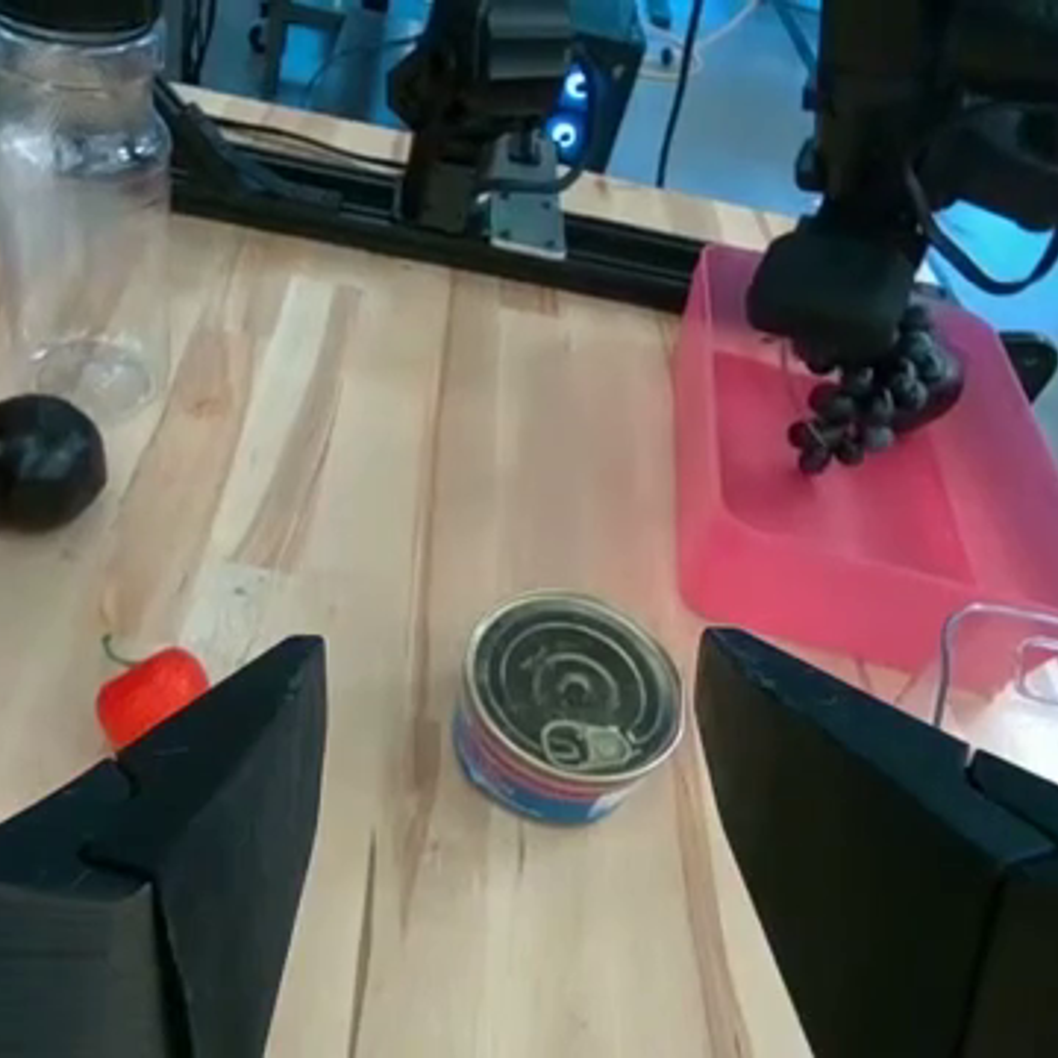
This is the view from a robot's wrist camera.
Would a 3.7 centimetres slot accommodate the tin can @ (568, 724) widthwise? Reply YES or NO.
NO

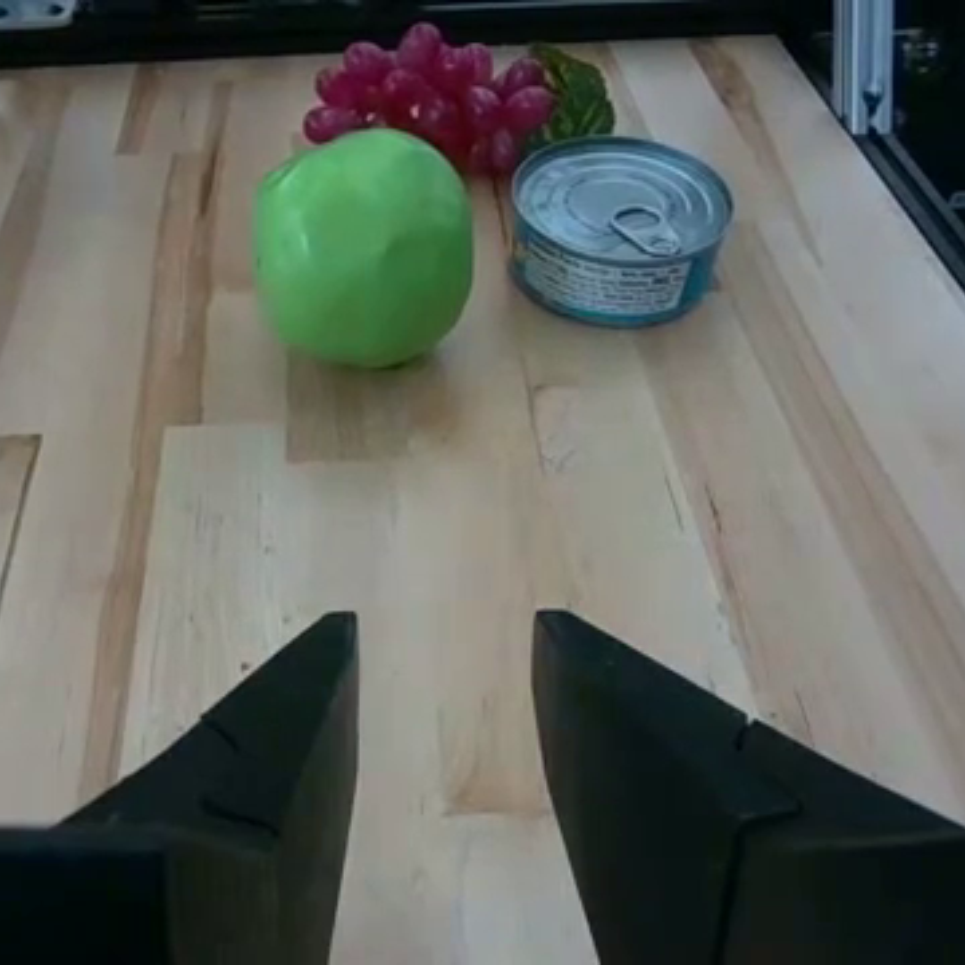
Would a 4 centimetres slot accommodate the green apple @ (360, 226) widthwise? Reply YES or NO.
NO

